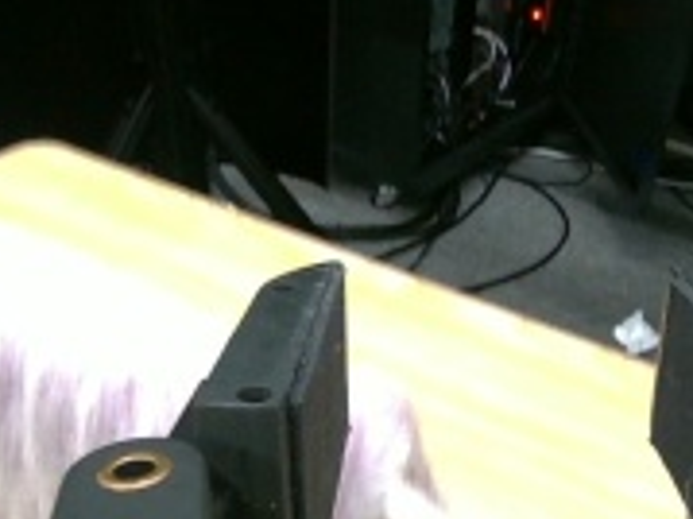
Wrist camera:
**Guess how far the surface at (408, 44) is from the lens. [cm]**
154 cm

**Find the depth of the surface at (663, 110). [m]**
1.43 m

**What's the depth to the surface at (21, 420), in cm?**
16 cm

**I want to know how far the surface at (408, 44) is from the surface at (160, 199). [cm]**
105 cm

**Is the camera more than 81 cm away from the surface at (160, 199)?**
nope

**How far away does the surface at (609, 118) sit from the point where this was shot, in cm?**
171 cm

